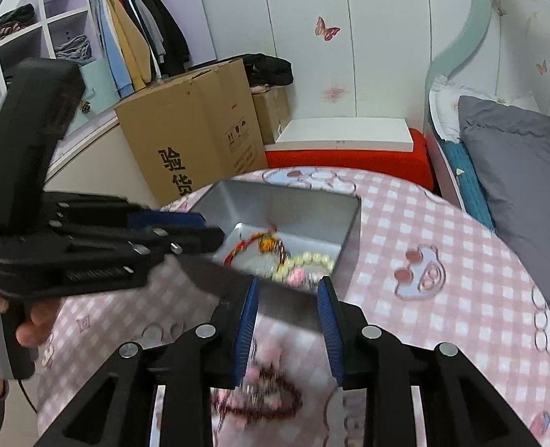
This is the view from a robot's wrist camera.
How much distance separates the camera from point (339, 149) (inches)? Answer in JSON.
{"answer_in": 42.4}
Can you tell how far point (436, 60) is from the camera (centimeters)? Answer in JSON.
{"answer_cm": 86.4}
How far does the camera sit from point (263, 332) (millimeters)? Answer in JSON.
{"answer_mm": 198}
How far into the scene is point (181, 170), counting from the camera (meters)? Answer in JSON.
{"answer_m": 0.911}
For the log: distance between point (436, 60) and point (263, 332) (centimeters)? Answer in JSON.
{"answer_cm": 133.5}
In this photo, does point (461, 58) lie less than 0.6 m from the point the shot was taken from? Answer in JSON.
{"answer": false}
